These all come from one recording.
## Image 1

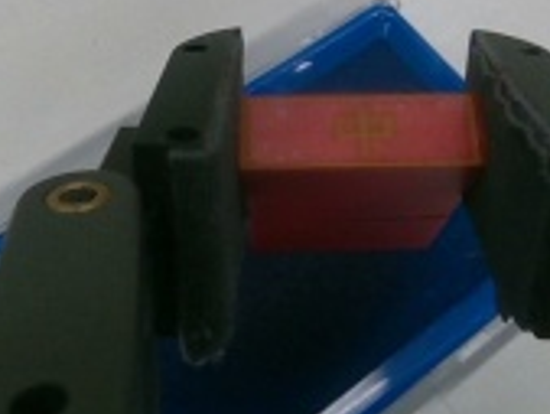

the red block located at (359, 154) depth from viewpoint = 4.0 inches
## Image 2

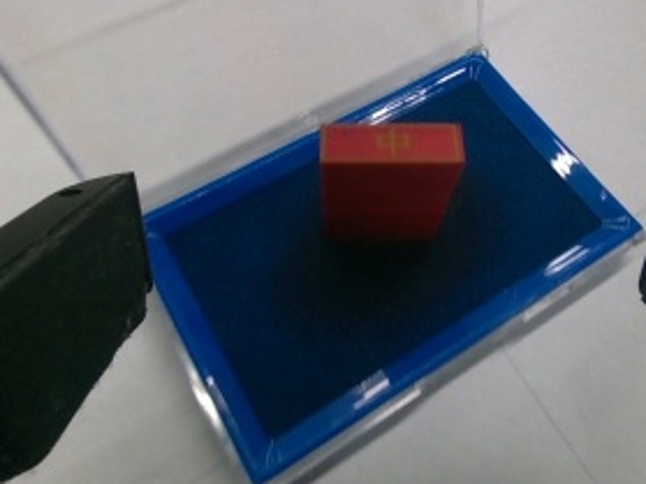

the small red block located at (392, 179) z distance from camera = 4.8 inches
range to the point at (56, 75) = 7.8 inches
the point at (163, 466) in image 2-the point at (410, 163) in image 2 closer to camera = The point at (410, 163) in image 2
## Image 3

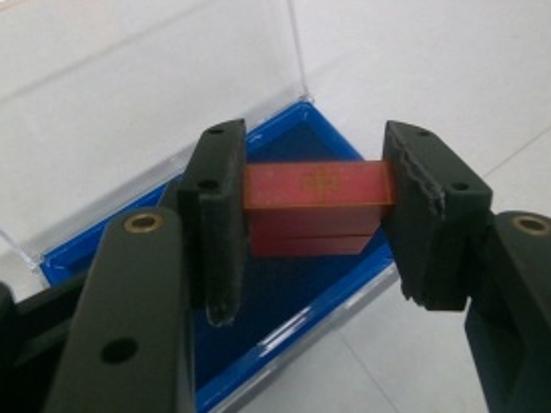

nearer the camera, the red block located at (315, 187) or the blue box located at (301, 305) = The red block
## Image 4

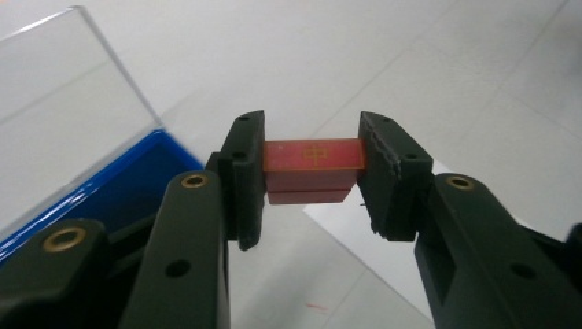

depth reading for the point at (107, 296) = 2.4 inches
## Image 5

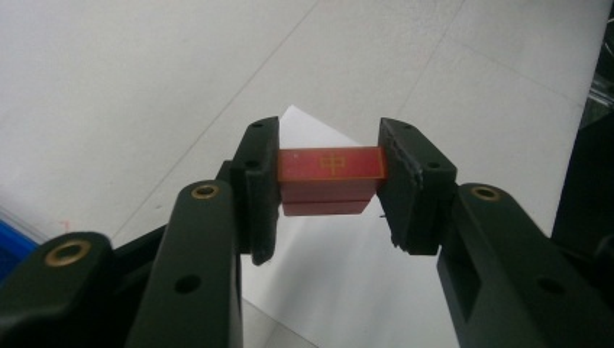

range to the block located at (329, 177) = 4.0 inches
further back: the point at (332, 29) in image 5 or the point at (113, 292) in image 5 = The point at (332, 29) in image 5
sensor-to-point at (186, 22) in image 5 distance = 8.5 inches
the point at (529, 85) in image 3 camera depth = 9.1 inches
